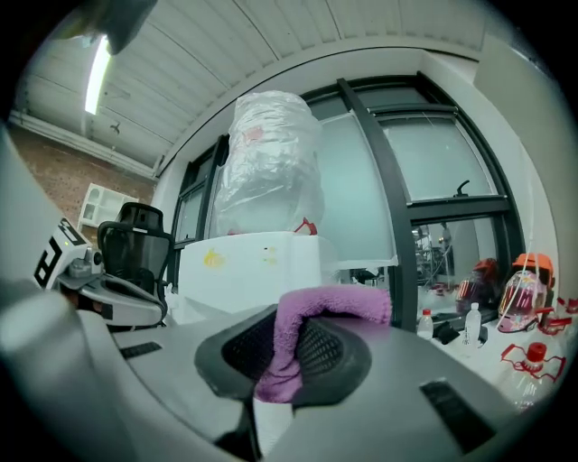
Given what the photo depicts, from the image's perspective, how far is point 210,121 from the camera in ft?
4.346

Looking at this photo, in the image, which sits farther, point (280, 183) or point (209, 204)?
point (209, 204)

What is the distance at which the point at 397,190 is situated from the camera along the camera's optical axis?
584 mm

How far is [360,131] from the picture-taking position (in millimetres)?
804

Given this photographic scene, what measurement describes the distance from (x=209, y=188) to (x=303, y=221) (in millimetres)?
1561

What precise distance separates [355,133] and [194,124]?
2.132 meters

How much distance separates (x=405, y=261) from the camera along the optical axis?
1.686 feet

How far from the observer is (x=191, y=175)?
6.370ft

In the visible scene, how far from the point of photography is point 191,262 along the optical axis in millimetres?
211

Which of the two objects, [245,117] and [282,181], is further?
[245,117]

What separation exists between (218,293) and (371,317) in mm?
176

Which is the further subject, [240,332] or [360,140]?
[360,140]

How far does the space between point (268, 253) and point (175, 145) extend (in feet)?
9.567

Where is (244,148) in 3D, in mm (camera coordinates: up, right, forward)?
(191, -99, 263)

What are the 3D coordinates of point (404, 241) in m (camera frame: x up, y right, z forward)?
(-0.029, 0.540, 0.535)

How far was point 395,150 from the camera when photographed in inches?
26.54

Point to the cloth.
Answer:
(288,331)

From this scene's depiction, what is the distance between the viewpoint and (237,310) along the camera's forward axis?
0.476ft
